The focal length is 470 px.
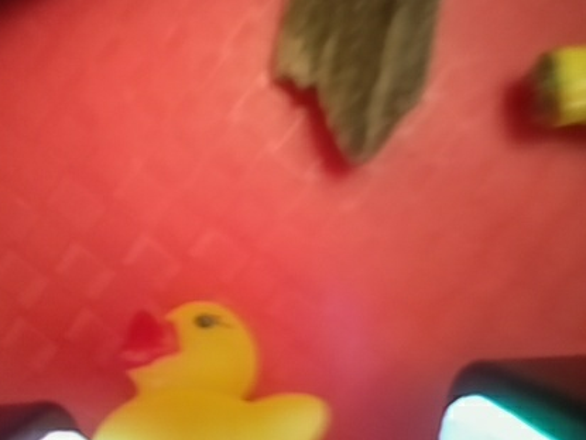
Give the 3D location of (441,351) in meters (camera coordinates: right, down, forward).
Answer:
(0.029, 0.025, 0.089)

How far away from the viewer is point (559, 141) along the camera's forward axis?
0.09 metres

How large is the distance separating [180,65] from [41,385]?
2.58 inches

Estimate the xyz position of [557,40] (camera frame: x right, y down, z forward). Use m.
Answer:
(0.052, -0.035, 0.092)

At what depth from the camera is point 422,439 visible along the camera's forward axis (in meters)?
0.09

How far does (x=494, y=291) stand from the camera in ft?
0.29

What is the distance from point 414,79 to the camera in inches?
3.13

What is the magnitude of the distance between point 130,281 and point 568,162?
87 millimetres

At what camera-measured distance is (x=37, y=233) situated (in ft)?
0.28

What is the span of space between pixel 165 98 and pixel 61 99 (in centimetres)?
2.0

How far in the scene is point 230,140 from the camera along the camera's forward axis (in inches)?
3.41

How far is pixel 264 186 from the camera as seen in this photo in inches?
3.42

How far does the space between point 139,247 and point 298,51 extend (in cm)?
4.6

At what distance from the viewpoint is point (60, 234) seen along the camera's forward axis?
0.08 m
